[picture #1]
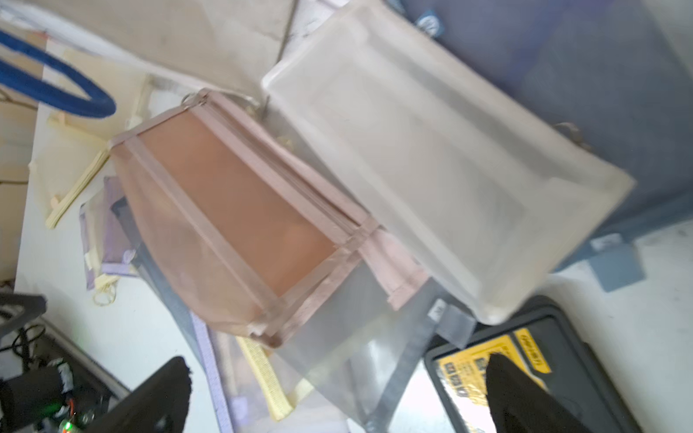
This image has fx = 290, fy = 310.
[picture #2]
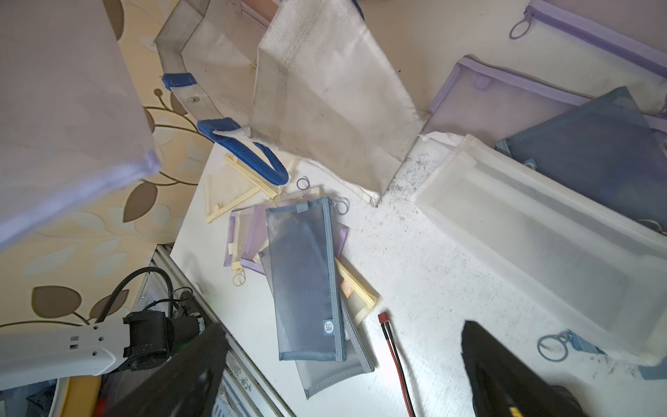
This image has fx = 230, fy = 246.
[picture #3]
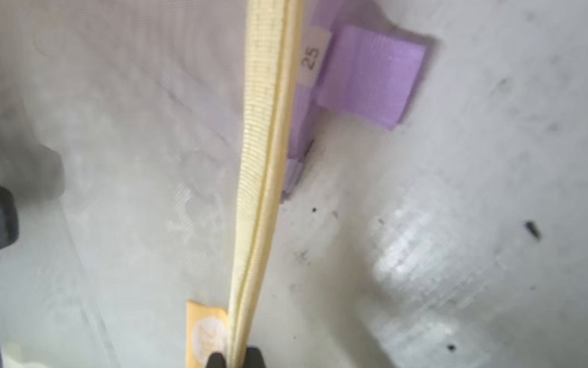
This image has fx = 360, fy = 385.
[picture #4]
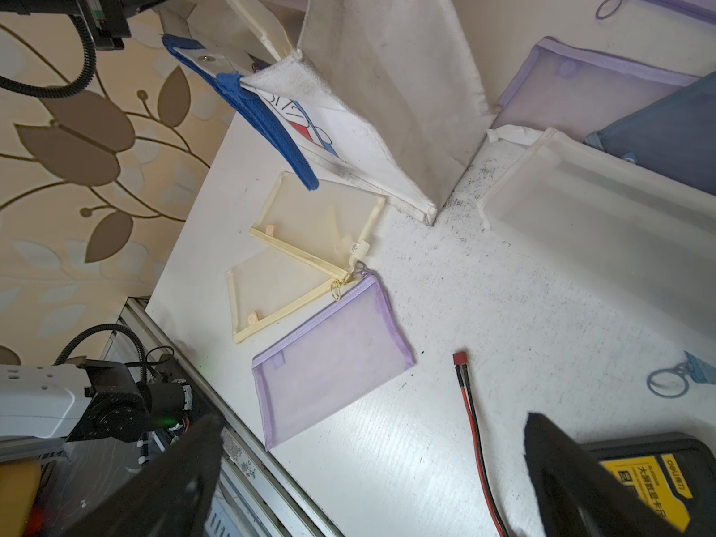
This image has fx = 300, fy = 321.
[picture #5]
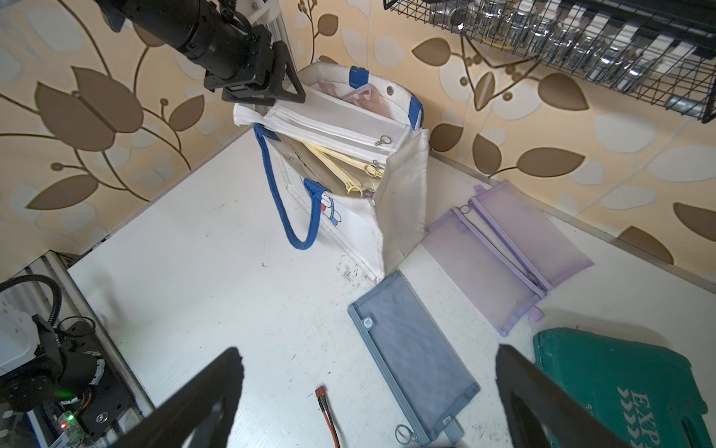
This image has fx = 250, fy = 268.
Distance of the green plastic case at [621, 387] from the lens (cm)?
About 34.5 cm from the camera.
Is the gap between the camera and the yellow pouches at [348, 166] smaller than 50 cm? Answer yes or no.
yes
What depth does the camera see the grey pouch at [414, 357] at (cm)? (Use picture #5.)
Approximately 42.3 cm.
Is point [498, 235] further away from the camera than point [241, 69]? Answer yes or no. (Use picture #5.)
yes
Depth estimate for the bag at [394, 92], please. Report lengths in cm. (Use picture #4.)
Looks like 25.3 cm.
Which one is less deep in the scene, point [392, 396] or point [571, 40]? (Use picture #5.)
Point [571, 40] is closer.
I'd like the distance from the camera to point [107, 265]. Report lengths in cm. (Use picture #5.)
Its depth is about 55.3 cm.
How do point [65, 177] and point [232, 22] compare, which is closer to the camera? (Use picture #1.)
That would be point [232, 22].
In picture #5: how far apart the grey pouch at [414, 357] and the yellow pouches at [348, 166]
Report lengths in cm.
It's about 31.4 cm.
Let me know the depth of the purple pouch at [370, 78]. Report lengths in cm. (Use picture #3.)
Approximately 9.1 cm.
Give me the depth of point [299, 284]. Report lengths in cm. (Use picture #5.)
The camera is 49.9 cm from point [299, 284].
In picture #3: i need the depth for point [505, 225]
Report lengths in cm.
8.3 cm from the camera.
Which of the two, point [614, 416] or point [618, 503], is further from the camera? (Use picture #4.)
Point [614, 416], it's more distant.
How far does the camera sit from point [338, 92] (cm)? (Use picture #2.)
Its depth is about 23.6 cm.
